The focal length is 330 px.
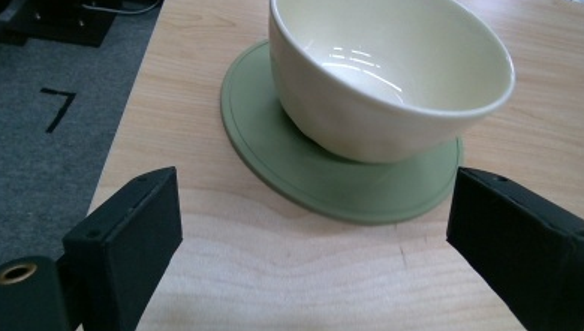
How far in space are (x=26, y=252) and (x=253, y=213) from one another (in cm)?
78.9

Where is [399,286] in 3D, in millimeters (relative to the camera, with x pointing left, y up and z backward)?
(-50, -57, -152)

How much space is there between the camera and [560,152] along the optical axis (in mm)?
241

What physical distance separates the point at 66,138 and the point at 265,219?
36.81 inches

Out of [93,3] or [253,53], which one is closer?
[253,53]

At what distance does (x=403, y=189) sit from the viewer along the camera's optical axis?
181mm

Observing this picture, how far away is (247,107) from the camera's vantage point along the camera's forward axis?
0.628 feet

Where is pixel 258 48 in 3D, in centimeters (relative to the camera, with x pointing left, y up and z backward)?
(2.4, 8.2, -22.6)

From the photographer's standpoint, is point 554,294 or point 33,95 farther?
point 33,95

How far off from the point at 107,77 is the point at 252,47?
99.2 centimetres

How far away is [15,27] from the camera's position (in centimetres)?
103.0

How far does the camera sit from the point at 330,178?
0.174 m

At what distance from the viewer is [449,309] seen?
0.497 feet

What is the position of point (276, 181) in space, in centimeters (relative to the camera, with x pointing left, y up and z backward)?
(0.8, -0.8, -16.6)

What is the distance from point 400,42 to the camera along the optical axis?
208 mm

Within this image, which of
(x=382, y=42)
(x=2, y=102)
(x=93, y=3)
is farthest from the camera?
(x=93, y=3)

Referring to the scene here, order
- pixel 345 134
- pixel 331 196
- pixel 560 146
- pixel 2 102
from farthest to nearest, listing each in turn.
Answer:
pixel 2 102, pixel 560 146, pixel 331 196, pixel 345 134

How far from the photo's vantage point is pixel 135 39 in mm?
1142

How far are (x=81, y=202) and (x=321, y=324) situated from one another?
83.1cm

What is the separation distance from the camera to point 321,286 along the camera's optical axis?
5.67 inches

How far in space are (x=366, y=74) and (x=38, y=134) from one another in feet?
3.192

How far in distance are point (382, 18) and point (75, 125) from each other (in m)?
0.960

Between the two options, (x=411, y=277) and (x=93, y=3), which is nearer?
(x=411, y=277)
